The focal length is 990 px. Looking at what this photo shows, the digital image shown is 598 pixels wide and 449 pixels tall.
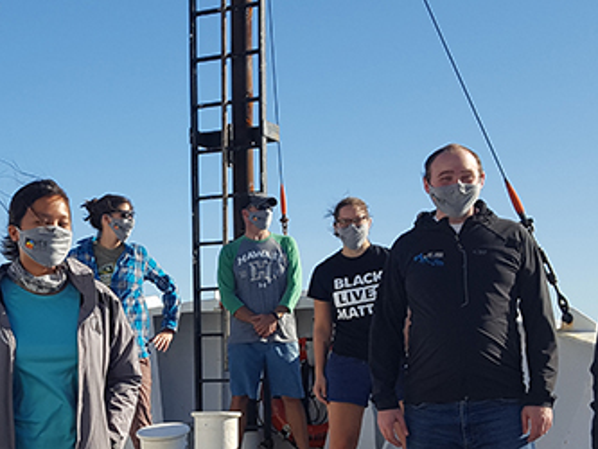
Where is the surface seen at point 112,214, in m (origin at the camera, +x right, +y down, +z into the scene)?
(-1.16, -0.06, 6.13)

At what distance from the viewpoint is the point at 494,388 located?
148 inches

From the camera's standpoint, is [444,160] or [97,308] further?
[444,160]

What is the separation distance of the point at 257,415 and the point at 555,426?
294 centimetres

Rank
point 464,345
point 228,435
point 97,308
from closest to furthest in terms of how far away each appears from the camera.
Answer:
point 97,308, point 464,345, point 228,435

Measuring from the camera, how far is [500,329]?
149 inches

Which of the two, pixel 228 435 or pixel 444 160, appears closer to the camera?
pixel 444 160

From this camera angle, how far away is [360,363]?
17.9 feet

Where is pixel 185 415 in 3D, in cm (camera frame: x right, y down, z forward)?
(-103, 176, 899)

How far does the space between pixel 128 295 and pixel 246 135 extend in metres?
2.68

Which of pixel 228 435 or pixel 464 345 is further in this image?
pixel 228 435

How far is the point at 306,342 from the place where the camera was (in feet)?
29.3

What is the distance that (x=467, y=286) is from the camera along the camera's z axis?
3.80 m

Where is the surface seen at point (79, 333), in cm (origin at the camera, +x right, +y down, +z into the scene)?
(-65, 32, 287)

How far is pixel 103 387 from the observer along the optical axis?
117 inches

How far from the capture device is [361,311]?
552 centimetres

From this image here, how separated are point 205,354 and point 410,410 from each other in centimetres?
540

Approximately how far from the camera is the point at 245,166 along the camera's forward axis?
8.61m

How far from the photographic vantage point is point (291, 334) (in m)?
7.43

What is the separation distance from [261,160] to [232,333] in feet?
6.10

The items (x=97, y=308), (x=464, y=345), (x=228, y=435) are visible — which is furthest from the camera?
(x=228, y=435)

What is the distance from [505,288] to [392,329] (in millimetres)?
439

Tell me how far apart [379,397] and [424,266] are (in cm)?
54
